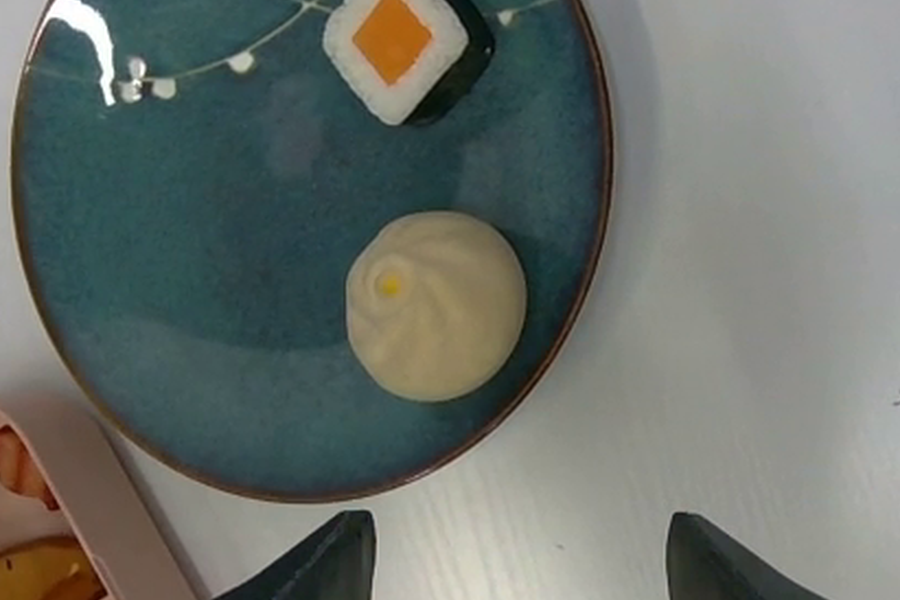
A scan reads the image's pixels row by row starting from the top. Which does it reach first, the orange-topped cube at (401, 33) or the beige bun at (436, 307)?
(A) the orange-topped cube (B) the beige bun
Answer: (A) the orange-topped cube
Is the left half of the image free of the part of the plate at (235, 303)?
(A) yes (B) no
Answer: (B) no
